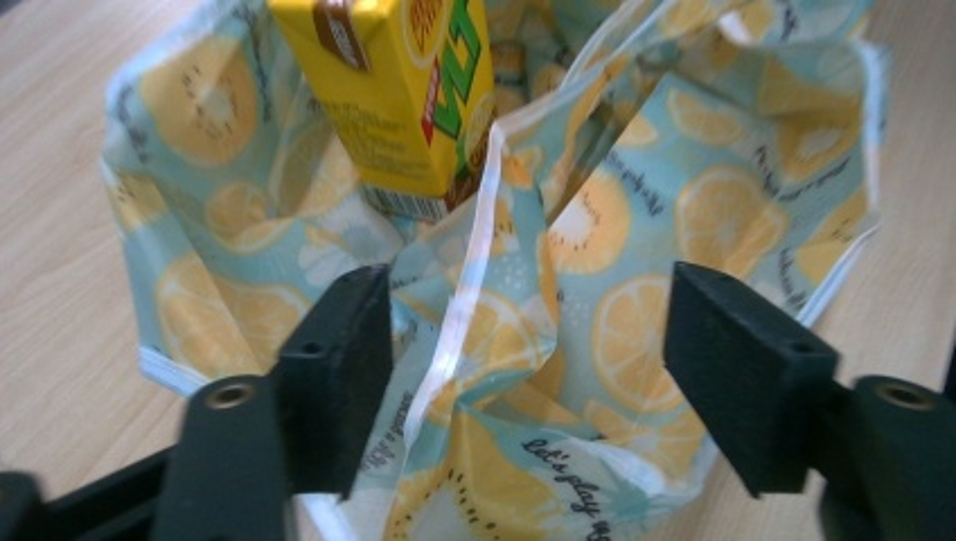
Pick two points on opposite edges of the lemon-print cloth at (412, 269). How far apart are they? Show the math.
Actual size: about 26.1 cm
Endpoints: (129, 269), (846, 269)
Size in the image = 846 - 129 = 717 px
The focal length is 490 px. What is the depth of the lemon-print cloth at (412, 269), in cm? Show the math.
Distance from the camera = focal length * actual size / size in the image = 490 * 26.1 / 717 = 17.8 cm
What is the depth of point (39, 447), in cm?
20.0
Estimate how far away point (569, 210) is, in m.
0.184
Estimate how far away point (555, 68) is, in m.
0.242
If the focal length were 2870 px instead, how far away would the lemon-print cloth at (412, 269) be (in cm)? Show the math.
Distance from the camera = focal length * actual size / size in the image = 2870 * 26.1 / 717 = 104.5 cm
